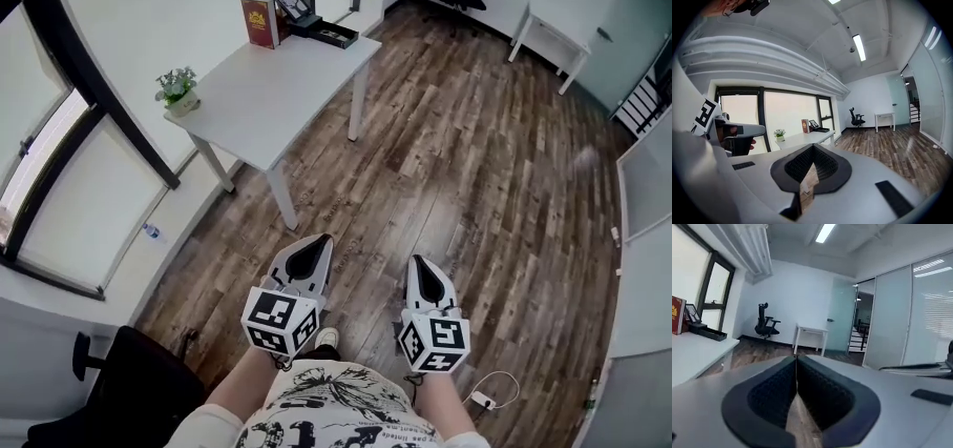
Input: In the actual world, pixel column 735, row 236 is how far from pixel column 813, row 335?
Output: ~3.16 meters
Input: Please tell me the depth of pixel column 735, row 236 as seen from the camera.
Output: The depth is 1.28 meters.
Input: Pixel column 838, row 311 is how far from the camera?
Output: Estimated at 3.99 meters.
Input: Could you check which is nearer to the camera, pixel column 883, row 318 or pixel column 813, row 335?
Output: Pixel column 883, row 318 is closest.
Input: camera to pixel column 867, row 290 longer than camera to pixel column 685, row 322?
Output: Yes
Input: Not the pixel distance, the real one: how far is pixel column 867, row 290 from pixel column 685, row 322?
Output: I get 4.57 meters.
